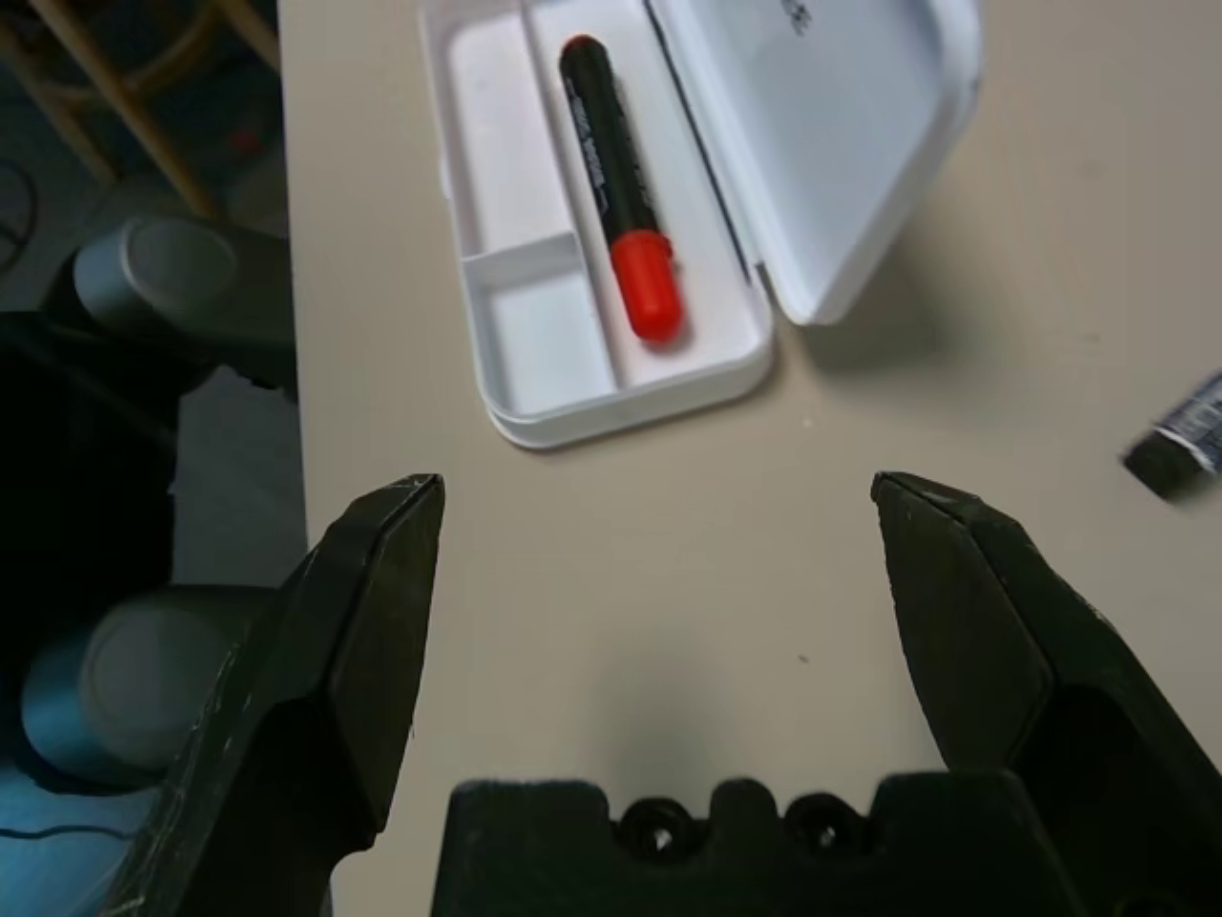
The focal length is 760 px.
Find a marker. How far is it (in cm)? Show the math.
Location: (642, 256)
Edge pixels: (594, 197), (643, 183)
Span in pixels = sqrt((643 - 594)^2 + (197 - 183)^2) = 51 px
Physical span: about 1.6 cm
Distance from the camera = focal length * physical span / span in pixels = 760 * 1.6 / 51 = 23.8 cm
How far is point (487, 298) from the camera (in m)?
0.236
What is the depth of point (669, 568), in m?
0.198
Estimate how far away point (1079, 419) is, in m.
0.196
